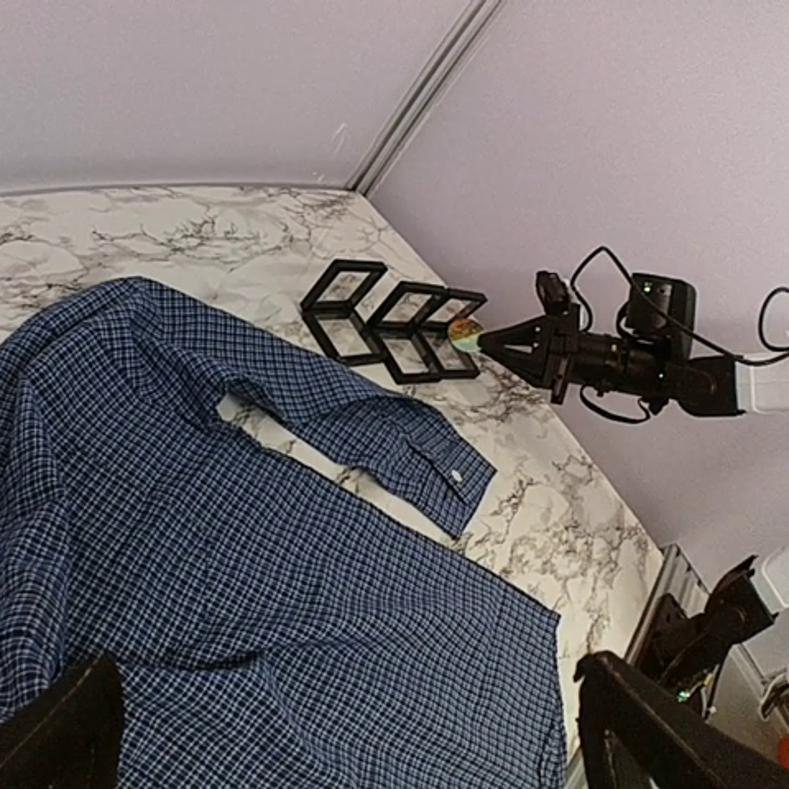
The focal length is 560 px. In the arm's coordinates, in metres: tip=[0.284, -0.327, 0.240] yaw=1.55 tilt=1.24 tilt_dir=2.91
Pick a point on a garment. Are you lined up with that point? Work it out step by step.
Garment: at (298, 600)
Where the gripper would land if lowered straight down: (137, 762)
Error right in the picture ~ 0.092 m
Error up in the picture ~ 0.120 m
Picture right, in the arm's axes = (cos(yaw), sin(yaw)) = (cos(1.55), sin(1.55)) = (0.021, 1.000)
Picture up, in the arm's axes = (-sin(yaw), cos(yaw)) = (-1.000, 0.021)
Move = error right * picture right + error up * picture up = 0.092 * (0.021, 1.000) + 0.120 * (-1.000, 0.021) = (-0.118, 0.095) m
New position = tip + move = (0.284, -0.327) + (-0.118, 0.095) = (0.166, -0.232) m
Length of the move = sqrt((-0.118)**2 + 0.095**2) = 0.151 m
Lined up (within 0.02 m)? 0.151 >= 0.02, so no
